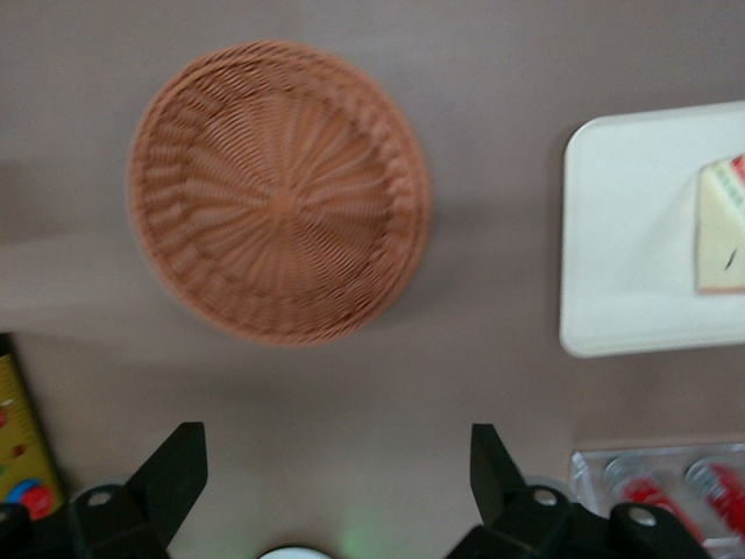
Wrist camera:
how far forward must the claw go to be level with the tray @ (623, 232)
Roughly is fine. Spell it out. Answer: Thirteen inches
Which way should you move, and how far in each direction, so you point directly at the tray @ (623, 232)? Roughly is fine. Spell it out. Answer: Eleven inches to the right / two inches up
